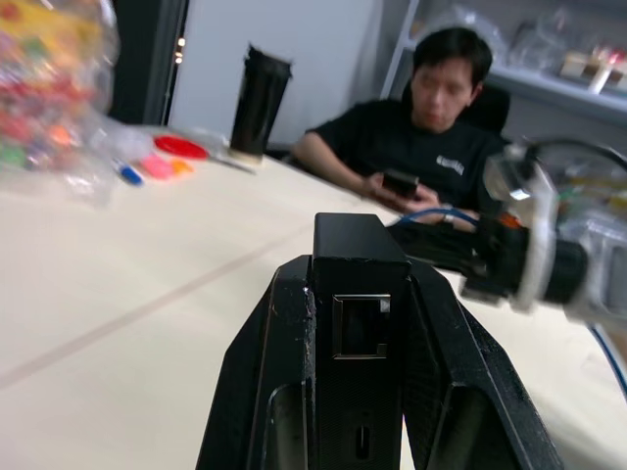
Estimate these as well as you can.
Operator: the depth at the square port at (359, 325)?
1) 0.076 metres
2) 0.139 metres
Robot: 1
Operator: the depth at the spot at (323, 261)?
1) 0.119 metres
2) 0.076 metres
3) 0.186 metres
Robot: 2
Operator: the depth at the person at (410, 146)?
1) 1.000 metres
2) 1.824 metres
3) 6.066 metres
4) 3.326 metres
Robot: 1
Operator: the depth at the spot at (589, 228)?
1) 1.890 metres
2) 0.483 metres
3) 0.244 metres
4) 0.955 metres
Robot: 3
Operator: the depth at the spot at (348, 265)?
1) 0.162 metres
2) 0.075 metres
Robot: 2
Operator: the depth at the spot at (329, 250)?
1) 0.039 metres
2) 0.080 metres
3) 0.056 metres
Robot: 2
